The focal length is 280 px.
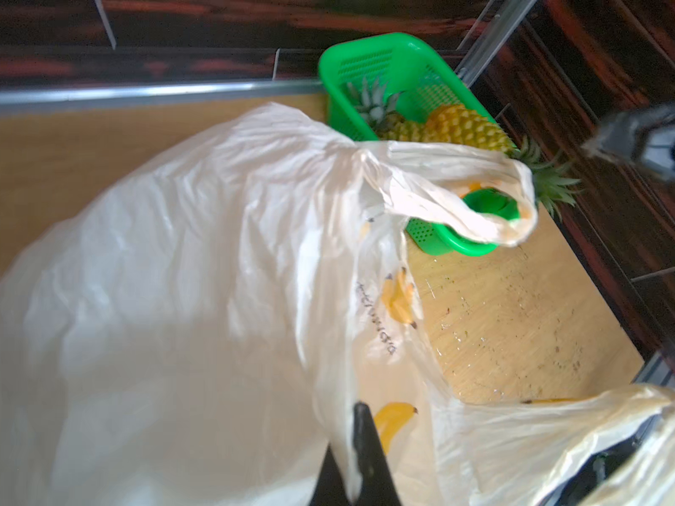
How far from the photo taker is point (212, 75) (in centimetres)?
45.9

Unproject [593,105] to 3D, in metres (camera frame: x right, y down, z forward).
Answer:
(0.493, -0.267, 0.531)

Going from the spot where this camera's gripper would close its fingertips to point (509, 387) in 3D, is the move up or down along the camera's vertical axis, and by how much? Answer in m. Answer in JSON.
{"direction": "down", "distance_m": 0.144}

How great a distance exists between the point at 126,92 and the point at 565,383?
803 mm

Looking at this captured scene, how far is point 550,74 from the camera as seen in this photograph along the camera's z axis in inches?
22.62

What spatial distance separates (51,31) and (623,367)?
994mm

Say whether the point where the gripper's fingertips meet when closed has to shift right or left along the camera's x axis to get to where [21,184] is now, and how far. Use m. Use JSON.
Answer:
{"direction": "left", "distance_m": 0.357}

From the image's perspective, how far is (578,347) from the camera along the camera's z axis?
50.4 cm

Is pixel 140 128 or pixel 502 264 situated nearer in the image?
pixel 140 128

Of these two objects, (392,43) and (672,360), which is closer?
(392,43)

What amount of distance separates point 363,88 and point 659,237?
0.596 m

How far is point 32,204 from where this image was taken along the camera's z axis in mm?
329

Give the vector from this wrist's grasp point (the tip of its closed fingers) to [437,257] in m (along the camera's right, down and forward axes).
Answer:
(0.167, -0.045, 0.383)

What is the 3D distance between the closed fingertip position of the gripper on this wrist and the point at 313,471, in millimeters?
88

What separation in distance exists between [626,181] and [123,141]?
0.841 m

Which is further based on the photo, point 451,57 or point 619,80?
point 451,57

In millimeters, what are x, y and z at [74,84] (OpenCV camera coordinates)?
(-348, -209, 393)

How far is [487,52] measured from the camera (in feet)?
2.143

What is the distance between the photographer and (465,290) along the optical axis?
47.0 centimetres

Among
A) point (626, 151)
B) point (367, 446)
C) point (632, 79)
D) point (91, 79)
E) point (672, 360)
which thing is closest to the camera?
point (367, 446)

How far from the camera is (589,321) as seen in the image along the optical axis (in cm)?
53.8

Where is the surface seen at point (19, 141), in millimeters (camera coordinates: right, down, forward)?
(-371, -122, 349)

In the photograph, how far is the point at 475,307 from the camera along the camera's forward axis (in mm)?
465

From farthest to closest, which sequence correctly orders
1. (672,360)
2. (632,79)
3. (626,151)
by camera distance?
(672,360) > (632,79) > (626,151)

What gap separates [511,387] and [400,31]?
619mm

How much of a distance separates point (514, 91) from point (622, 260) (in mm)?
410

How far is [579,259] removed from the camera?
0.622m
